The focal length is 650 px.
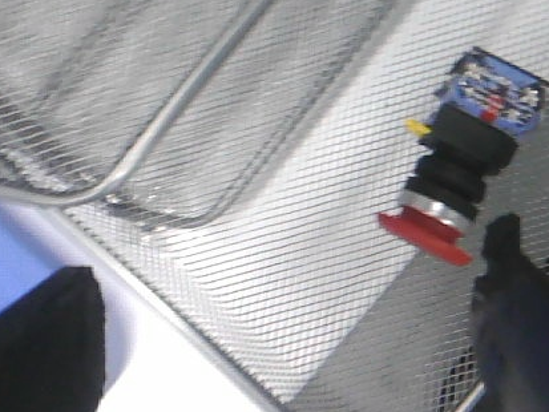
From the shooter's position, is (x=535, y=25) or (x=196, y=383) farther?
(x=196, y=383)

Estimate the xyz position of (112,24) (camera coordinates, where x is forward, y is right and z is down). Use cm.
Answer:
(36.9, -9.3, -10.4)

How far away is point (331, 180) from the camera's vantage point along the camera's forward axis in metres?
0.367

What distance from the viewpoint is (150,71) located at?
370 mm

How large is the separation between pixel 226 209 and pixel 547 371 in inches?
11.42

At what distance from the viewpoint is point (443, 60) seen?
14.03 inches

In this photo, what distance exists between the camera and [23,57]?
371 mm

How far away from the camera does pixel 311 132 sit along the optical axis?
367mm

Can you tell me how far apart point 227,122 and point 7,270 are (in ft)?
0.496

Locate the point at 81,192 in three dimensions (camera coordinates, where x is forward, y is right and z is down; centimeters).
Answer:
(21.8, -6.4, -0.5)

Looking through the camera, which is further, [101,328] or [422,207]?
[422,207]

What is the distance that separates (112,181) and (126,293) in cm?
17.5

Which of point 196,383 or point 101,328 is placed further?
point 196,383

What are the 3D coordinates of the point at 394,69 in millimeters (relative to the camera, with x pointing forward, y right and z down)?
(359, 67, -76)

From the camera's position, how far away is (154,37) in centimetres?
36.8

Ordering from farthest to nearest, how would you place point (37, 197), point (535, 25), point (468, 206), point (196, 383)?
1. point (196, 383)
2. point (535, 25)
3. point (468, 206)
4. point (37, 197)

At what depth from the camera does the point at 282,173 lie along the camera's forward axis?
0.371 m

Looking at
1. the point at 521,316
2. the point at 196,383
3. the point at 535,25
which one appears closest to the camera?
the point at 521,316

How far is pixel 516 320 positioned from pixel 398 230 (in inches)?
5.63

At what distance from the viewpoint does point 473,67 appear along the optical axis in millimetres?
240

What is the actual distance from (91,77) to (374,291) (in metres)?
0.202

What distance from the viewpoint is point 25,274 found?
1.172 feet
